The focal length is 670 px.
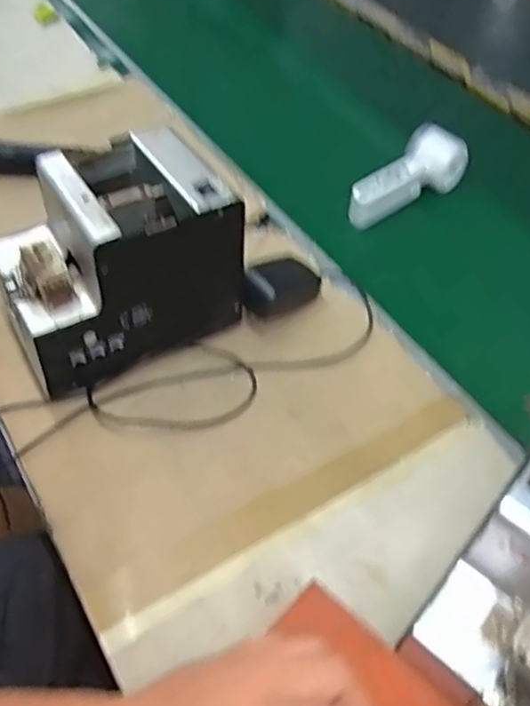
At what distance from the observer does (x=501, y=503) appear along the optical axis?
355mm

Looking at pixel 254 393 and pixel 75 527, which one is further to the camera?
pixel 254 393

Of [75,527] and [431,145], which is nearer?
[75,527]

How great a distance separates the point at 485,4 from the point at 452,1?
6.9 cm

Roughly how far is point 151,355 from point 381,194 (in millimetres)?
326

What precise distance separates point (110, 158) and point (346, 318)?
257mm

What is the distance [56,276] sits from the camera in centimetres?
51.4

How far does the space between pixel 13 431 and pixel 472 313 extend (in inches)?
19.58

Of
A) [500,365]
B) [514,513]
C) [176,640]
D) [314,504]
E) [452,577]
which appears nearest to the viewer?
[514,513]

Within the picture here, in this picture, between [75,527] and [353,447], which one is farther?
[353,447]

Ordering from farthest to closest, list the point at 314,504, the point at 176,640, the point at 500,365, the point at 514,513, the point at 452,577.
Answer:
1. the point at 500,365
2. the point at 314,504
3. the point at 176,640
4. the point at 452,577
5. the point at 514,513

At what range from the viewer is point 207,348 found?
601 millimetres

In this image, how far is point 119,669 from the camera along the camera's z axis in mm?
432

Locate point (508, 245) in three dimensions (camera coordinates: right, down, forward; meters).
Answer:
(0.275, -0.122, 0.749)

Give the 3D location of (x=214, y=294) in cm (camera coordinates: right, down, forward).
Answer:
(-4.4, -5.1, 57.8)

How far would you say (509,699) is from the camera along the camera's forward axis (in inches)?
14.24

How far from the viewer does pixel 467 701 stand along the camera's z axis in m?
0.38

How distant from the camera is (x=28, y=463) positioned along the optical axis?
51.7cm

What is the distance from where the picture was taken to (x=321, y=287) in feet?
2.13

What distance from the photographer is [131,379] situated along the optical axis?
577 millimetres

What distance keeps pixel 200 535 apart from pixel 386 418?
0.18m

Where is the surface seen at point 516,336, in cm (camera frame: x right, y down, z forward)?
(28.0, -1.9, 73.9)

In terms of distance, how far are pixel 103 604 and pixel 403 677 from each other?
0.651 ft
